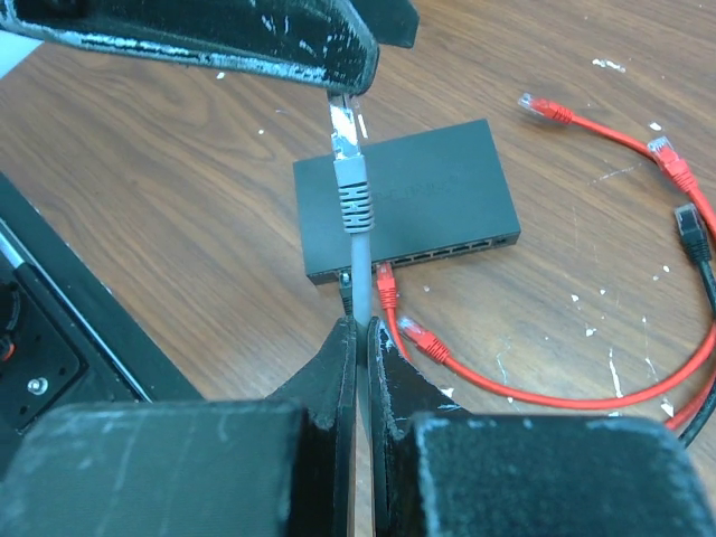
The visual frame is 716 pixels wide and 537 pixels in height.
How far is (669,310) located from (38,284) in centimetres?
50.9

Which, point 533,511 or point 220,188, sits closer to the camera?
point 533,511

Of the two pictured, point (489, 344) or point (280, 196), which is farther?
point (280, 196)

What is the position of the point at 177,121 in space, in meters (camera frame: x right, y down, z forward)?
(-0.186, -0.151, 0.427)

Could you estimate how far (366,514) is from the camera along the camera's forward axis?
29.1 cm

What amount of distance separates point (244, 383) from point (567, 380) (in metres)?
0.23

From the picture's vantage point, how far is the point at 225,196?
0.39m

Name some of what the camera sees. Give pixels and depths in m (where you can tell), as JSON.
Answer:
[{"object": "red plug", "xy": [386, 289], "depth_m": 0.321}, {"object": "grey cable", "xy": [358, 280]}, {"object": "switch", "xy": [408, 192], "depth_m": 0.334}]

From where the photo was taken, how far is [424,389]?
89mm

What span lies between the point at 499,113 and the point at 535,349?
0.657 ft

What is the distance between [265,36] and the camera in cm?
10.4

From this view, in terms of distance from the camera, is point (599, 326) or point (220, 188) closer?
point (599, 326)

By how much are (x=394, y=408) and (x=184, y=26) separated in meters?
0.10

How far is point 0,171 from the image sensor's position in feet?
1.46

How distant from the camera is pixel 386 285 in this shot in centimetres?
32.1

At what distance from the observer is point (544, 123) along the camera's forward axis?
1.190 ft

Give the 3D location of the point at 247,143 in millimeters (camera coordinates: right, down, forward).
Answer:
(-110, -121, 404)

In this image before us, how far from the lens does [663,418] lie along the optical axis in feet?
0.92
